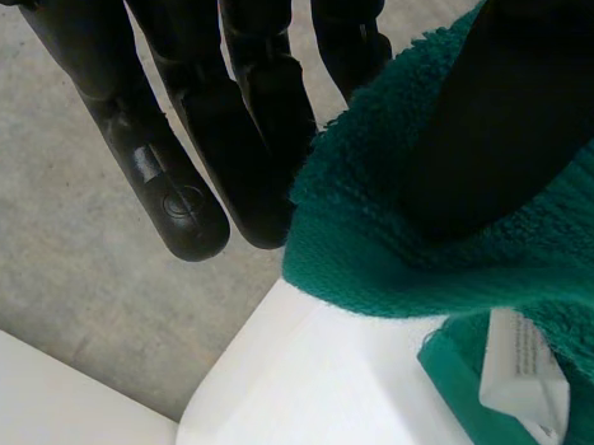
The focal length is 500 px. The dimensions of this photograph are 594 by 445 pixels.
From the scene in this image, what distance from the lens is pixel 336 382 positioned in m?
0.314

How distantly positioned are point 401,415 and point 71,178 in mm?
433

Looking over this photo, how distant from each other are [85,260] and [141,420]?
0.610 ft

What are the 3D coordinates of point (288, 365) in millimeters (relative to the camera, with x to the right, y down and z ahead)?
(-7, 115, 396)

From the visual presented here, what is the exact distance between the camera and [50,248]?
544 millimetres

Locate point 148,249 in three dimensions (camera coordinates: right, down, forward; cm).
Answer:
(-16.3, 3.1, 55.8)

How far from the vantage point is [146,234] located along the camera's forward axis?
55.5 cm

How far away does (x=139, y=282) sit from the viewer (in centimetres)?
56.4

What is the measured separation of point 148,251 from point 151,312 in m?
0.071

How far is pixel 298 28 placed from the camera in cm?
53.6

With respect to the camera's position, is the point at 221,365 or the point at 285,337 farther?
the point at 221,365

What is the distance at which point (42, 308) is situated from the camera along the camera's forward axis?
554mm

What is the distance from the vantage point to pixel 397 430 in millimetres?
234

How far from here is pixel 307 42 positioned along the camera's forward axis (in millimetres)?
539

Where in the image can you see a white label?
[524, 369]

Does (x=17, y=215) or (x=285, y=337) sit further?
(x=17, y=215)

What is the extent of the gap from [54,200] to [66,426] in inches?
8.96

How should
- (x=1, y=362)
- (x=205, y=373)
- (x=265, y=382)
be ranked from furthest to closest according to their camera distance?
(x=205, y=373) → (x=1, y=362) → (x=265, y=382)
